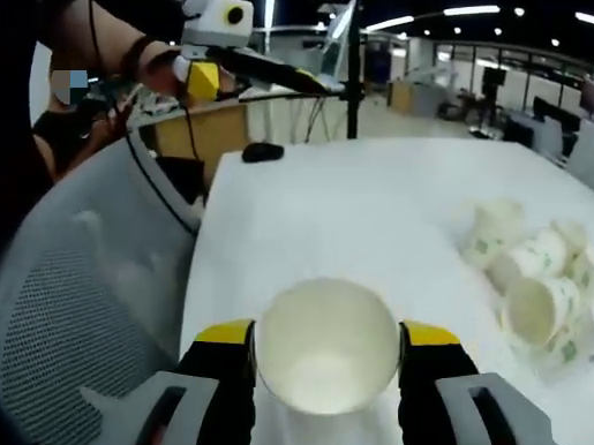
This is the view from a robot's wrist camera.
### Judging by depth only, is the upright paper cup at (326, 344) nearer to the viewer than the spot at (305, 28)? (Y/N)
Y

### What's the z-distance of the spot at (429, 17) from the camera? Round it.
approximately 338 centimetres

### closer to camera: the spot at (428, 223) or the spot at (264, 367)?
the spot at (264, 367)

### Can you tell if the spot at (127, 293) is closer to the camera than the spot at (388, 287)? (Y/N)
Y

